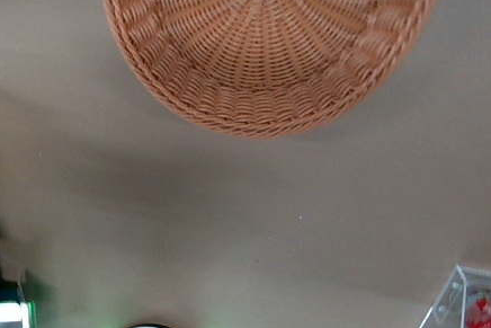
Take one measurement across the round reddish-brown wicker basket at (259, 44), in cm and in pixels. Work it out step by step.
Actual span ≈ 26.7 cm
Edge pixels: (118, 44), (410, 44)
Apparent span = 410 - 118 = 292 px
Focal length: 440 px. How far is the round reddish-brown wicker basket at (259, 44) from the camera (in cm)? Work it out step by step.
Distance from the camera = focal length × actual span / apparent span = 440 × 26.7 / 292 = 40.2 cm
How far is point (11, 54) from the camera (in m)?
0.515
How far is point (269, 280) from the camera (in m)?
0.618
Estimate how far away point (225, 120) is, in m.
0.450
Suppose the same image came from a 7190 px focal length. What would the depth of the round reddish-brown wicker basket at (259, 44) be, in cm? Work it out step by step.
Distance from the camera = focal length × actual span / apparent span = 7190 × 26.7 / 292 = 657.4 cm
